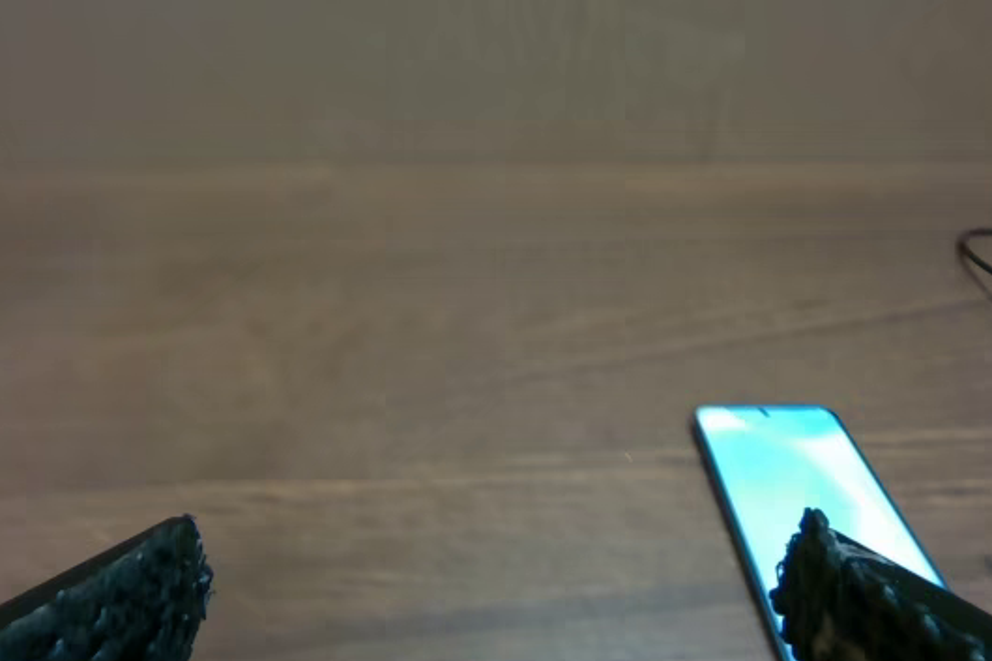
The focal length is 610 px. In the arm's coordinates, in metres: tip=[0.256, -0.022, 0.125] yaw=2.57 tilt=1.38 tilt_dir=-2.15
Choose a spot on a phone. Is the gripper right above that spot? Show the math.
Phone: pixel (787, 465)
Spot straight below the gripper: below the image
Offset right in the image ≈ 0.138 m
Offset up in the image ≈ 0.135 m
Image right, in the arm's axes = (cos(yaw), sin(yaw)) = (cos(2.57), sin(2.57)) = (-0.841, 0.541)
Image up, in the arm's axes = (-sin(yaw), cos(yaw)) = (-0.541, -0.841)
Move = offset right * image right + offset up * image up = 0.138 * (-0.841, 0.541) + 0.135 * (-0.541, -0.841) = (-0.189, -0.039) m
New position = tip + move = (0.256, -0.022) + (-0.189, -0.039) = (0.067, -0.061) m
Length of the move = sqrt((-0.189)^2 + (-0.039)^2) = 0.193 m
Lined up (within 0.02 m)? 0.193 >= 0.02, so no
